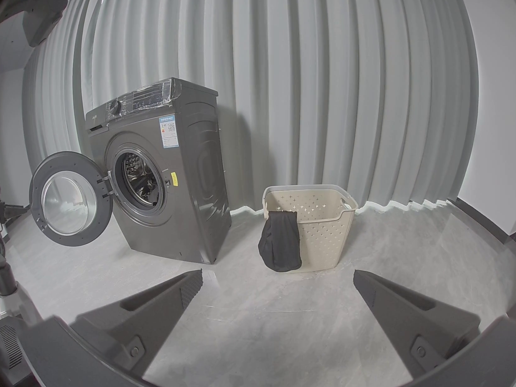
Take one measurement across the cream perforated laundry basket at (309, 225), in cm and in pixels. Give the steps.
True size ≈ 42.0 cm
Opposite edges: (309, 185), (311, 271)
Size in the image = √((311 - 309)² + (271 - 185)²) = 86 px
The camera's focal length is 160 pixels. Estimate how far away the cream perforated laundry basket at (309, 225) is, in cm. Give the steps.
Depth = focal length · true size / size in the image = 160 · 42.0 / 86 = 78.1 cm
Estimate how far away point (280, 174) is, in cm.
115.6
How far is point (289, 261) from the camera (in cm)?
58.4
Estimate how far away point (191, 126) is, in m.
0.567
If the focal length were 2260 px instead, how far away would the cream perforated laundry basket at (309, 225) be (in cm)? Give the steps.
Depth = focal length · true size / size in the image = 2260 · 42.0 / 86 = 1103.7 cm
